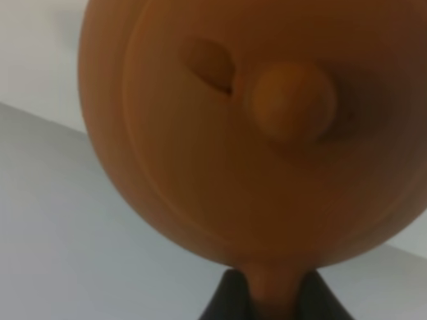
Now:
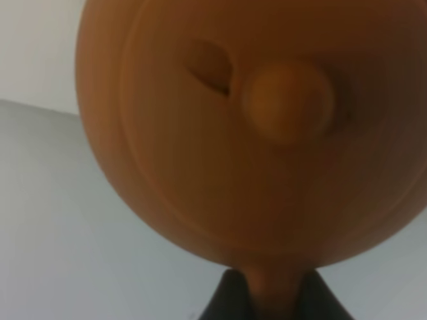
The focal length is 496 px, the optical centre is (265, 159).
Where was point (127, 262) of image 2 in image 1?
[3, 255]
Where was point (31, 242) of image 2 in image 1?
out of view
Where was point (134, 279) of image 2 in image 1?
[7, 275]
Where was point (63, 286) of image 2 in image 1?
out of view
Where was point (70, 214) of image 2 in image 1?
out of view
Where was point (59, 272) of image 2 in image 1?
out of view
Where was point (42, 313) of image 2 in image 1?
out of view
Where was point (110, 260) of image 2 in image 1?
out of view
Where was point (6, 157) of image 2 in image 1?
out of view
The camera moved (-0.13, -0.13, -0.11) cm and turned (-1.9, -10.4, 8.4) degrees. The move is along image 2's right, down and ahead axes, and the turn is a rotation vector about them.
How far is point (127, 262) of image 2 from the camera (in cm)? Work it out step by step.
In image 1: (3, 255)
Lens distortion: small
With the camera's turn undone = (3, 255) rotated by (1.9, 10.4, -8.4) degrees = (124, 260)
Disparity in x = 124 - 127 = -3 px, too small to triangulate
Depth ≈ 38.7 cm
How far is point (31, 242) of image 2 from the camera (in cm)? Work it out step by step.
In image 1: out of view, so can't triangulate
Depth ≈ 37.6 cm
